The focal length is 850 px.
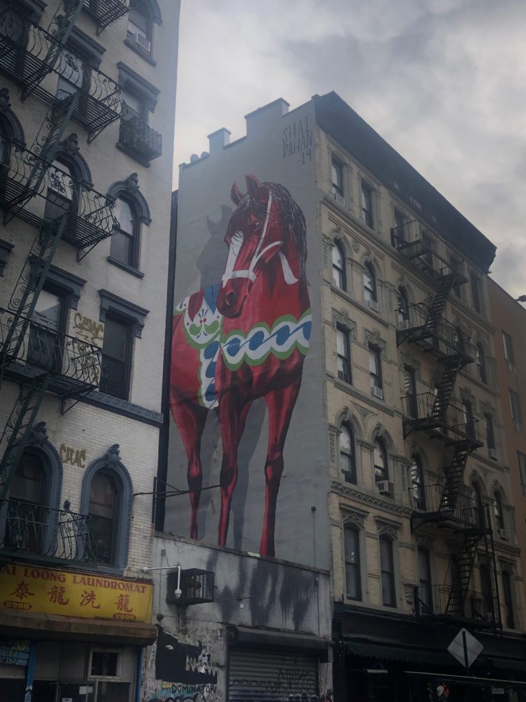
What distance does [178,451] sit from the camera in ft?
106

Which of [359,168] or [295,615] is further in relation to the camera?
[359,168]

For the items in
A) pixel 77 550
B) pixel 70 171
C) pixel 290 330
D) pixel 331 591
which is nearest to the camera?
pixel 77 550

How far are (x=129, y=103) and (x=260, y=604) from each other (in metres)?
14.1

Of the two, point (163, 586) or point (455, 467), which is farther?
point (455, 467)

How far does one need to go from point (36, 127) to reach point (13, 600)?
10.8 meters

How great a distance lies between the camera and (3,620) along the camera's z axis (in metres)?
15.6

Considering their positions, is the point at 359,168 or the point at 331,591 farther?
the point at 359,168

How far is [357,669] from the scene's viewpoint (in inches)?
1016

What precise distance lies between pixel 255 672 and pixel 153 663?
4.14 metres

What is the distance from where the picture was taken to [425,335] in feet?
112

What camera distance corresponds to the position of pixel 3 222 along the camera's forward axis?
61.5 feet

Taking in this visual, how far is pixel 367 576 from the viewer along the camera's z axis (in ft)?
91.1

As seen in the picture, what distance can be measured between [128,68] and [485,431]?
24.7 m

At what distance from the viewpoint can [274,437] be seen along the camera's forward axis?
29516 millimetres

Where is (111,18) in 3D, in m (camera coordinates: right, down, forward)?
(-4.08, -8.98, 23.08)

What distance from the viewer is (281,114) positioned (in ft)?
113

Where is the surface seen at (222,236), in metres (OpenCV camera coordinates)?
(-1.61, -4.59, 34.44)

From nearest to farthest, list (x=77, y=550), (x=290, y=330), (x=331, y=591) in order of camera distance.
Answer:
(x=77, y=550)
(x=331, y=591)
(x=290, y=330)

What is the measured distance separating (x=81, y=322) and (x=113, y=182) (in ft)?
14.2

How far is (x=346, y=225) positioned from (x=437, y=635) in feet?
50.7

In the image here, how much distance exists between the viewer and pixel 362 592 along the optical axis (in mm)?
27594

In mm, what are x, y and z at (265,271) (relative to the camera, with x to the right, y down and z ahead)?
(90, -2990, 32031)
